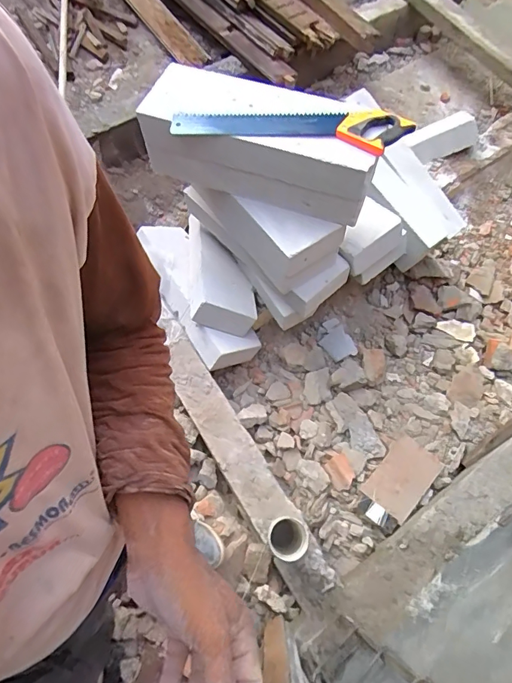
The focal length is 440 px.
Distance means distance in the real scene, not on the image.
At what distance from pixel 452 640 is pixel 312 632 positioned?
45.1 cm

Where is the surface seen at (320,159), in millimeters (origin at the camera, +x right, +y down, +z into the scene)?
(151, -428, 1032)

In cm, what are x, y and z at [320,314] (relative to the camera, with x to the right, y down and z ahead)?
(25.4, -10.6, 171.9)

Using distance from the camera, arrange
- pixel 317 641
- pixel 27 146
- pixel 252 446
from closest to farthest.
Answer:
pixel 27 146 → pixel 317 641 → pixel 252 446

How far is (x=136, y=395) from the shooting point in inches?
15.52

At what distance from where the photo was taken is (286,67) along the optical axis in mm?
2064

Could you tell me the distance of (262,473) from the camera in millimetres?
1360

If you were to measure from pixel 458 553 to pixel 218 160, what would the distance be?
1.250 m

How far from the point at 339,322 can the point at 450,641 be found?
110.7 cm

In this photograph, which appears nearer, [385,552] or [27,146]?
[27,146]

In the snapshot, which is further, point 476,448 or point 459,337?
point 459,337

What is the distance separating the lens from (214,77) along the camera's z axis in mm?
1157

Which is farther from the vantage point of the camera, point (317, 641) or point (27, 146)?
point (317, 641)

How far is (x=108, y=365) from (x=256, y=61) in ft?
7.238

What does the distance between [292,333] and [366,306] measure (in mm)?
346

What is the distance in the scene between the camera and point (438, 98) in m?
2.350

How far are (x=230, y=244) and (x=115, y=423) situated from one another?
119.1 centimetres

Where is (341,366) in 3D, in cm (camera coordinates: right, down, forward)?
(31.8, 9.2, 163.7)

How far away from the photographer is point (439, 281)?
1817 mm

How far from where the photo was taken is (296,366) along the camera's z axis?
65.59 inches

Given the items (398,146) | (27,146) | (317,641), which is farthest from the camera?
(398,146)

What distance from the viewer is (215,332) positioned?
1495 millimetres

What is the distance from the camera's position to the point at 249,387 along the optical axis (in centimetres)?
167.1
